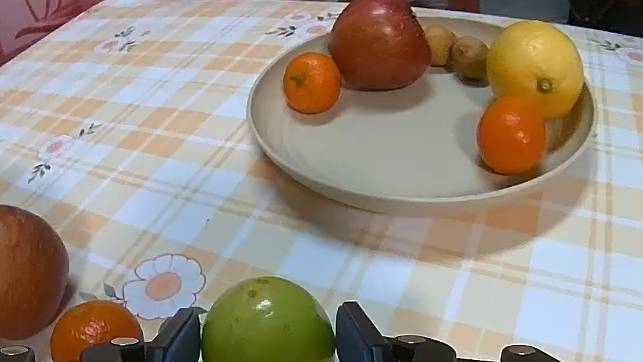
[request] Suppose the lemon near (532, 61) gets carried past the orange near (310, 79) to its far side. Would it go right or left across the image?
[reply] left
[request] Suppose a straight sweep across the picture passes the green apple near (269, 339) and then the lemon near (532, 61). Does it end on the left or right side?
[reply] right
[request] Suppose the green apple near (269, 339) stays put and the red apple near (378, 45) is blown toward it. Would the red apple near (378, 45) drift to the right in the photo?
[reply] no
